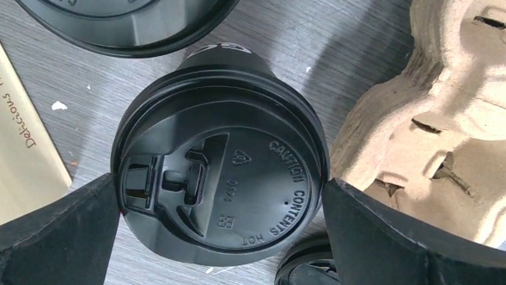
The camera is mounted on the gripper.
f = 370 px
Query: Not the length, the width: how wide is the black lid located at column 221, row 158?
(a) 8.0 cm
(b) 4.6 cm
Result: (a) 8.0 cm
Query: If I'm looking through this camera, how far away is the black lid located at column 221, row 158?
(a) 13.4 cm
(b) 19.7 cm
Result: (a) 13.4 cm
